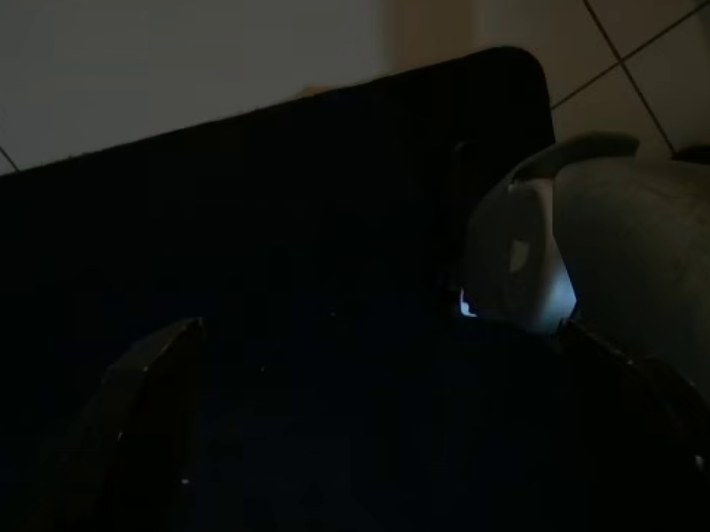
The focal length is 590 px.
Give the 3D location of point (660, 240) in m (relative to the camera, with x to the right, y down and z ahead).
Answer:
(0.088, -0.007, 0.169)

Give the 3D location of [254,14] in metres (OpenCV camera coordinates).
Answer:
(-0.098, -0.244, 0.563)

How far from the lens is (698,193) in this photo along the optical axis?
0.553ft

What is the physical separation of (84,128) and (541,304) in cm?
50.5

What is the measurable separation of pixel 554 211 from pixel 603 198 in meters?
0.034

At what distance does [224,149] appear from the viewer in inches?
22.85

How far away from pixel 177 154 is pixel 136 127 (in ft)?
0.165

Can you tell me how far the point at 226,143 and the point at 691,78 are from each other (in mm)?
467

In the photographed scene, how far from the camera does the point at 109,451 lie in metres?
0.067

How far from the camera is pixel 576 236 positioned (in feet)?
0.723

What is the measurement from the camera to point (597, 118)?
23.51 inches

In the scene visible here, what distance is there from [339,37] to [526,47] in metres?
0.183

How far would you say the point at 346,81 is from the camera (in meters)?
0.569

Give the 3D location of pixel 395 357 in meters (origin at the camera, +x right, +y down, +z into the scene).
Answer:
(0.041, 0.093, 0.593)

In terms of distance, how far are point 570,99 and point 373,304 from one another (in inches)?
11.38

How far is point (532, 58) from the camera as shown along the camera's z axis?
1.857 feet

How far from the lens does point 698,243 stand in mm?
154

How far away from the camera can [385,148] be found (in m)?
0.573
